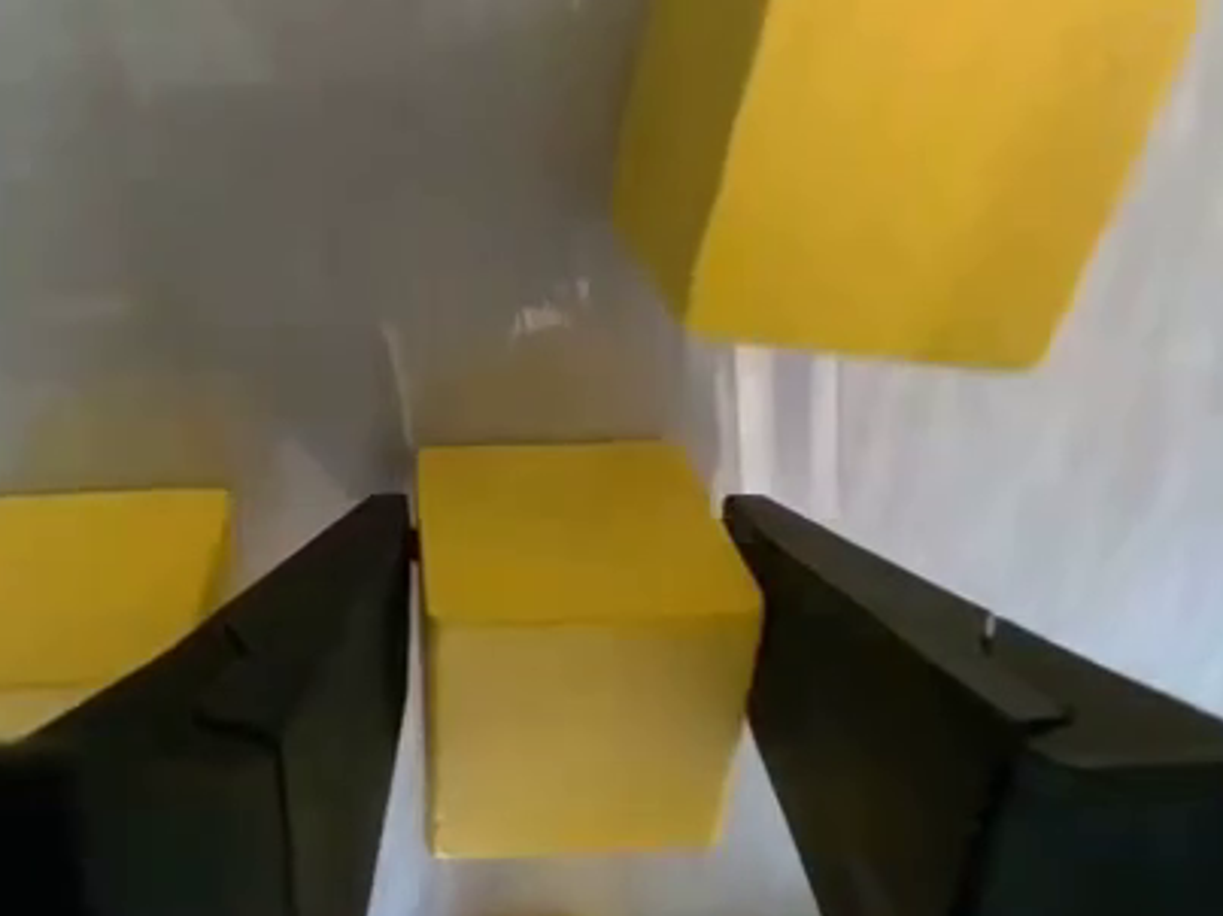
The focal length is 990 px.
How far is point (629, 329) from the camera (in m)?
0.105
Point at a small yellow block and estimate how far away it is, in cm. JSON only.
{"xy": [587, 635], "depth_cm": 8.5}
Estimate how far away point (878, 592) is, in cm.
7.9
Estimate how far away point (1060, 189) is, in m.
0.071
